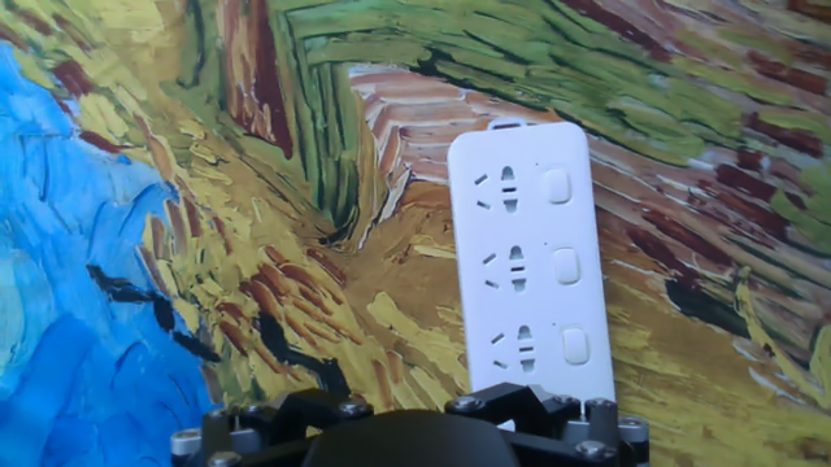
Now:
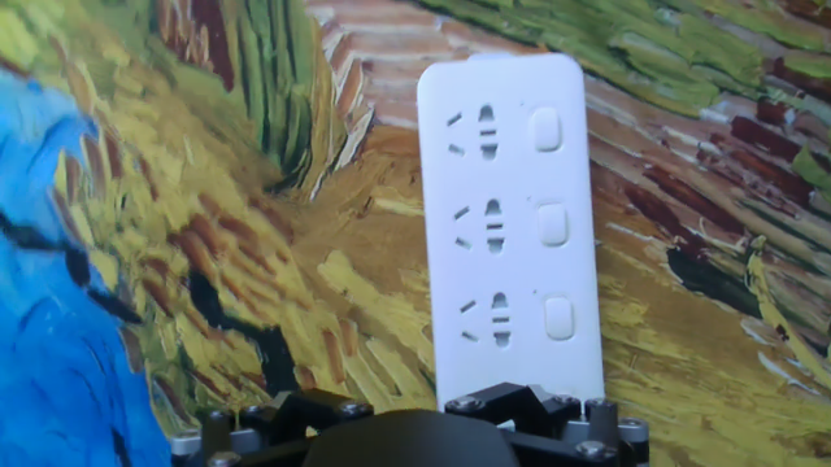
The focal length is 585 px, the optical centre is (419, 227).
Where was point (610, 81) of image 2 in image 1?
[610, 138]
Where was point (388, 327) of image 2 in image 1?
[429, 357]
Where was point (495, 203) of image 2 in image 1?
[517, 249]
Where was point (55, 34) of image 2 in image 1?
[140, 113]
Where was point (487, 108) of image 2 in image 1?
[508, 169]
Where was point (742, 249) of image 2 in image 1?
[730, 279]
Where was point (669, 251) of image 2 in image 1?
[667, 282]
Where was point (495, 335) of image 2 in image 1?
[522, 362]
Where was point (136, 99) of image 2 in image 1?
[211, 167]
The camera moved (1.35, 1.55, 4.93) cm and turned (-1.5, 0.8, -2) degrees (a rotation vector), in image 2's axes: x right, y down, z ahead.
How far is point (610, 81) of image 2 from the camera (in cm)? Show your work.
Match in image 1: (610, 138)
Lens distortion: small
Corrected for the turn = (610, 138) rotated by (1.5, -0.8, 2) degrees = (605, 129)
Disparity in y = 129 − 81 = 48 px
Pixels from centre = 129 − 227 = -98 px
Depth = (focal length × move down − pixels from centre × move ahead) / disparity = (585 × 1.55 − (-98) × 4.93) / 48 = (906.75 − (-483.14)) / 48 = 1389.89 / 48 = 29.0 cm
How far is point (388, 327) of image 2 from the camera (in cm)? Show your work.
Match in image 1: (429, 357)
Lens distortion: small
Corrected for the turn = (429, 357) rotated by (1.5, -0.8, 2) degrees = (417, 341)
Disparity in x = 417 − 388 = 29 px
Pixels from centre = 417 − 419 = -2 px
Depth = (focal length × move right − pixels from centre × move ahead) / disparity = (585 × 1.35 − (-2) × 4.93) / 29 = (789.75 − (-9.86)) / 29 = 799.61 / 29 = 27.6 cm
